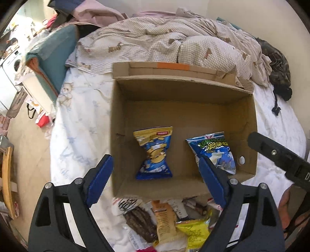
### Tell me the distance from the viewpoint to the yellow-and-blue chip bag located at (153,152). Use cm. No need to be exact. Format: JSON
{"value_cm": 22}

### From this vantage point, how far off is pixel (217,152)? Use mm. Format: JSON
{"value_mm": 215}

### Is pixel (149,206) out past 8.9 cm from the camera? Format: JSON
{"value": true}

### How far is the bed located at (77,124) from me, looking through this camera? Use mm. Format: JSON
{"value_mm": 292}

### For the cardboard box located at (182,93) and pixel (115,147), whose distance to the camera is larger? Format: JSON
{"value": "cardboard box located at (182,93)"}

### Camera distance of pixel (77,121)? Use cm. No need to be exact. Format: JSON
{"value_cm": 30}

